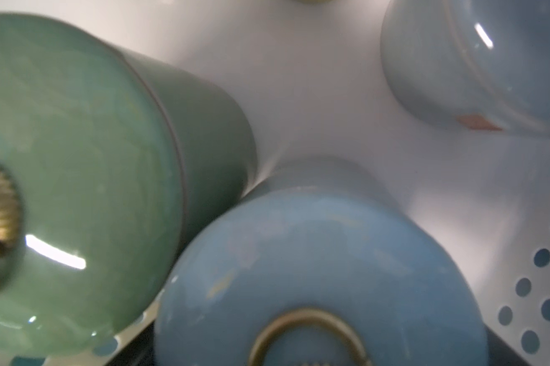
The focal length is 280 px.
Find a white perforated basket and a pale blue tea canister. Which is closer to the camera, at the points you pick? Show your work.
White perforated basket: pixel (484, 188), depth ≈ 14.6 cm
Pale blue tea canister: pixel (319, 324), depth ≈ 5.4 cm
Comparison: 5.4 < 14.6
Closer: pale blue tea canister
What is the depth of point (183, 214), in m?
0.066
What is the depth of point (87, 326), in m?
0.066
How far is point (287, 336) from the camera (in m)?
0.055
